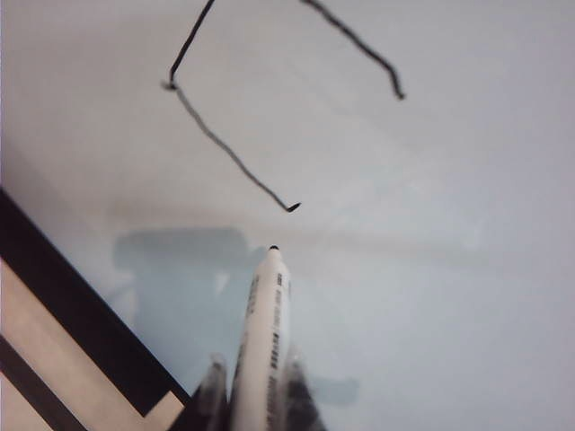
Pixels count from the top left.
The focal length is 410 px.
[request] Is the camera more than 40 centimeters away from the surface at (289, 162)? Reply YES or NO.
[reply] NO
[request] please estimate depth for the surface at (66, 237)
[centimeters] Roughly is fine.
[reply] 33 centimeters
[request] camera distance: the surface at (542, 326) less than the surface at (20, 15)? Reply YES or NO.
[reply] YES
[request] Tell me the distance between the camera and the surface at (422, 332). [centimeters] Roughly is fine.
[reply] 19 centimeters
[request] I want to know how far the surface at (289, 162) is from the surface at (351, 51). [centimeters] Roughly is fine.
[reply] 6 centimeters
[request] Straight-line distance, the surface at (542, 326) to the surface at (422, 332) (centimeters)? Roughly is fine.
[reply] 5 centimeters
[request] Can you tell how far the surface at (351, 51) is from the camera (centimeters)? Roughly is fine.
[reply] 15 centimeters
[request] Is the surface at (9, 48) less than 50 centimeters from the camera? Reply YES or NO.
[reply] YES
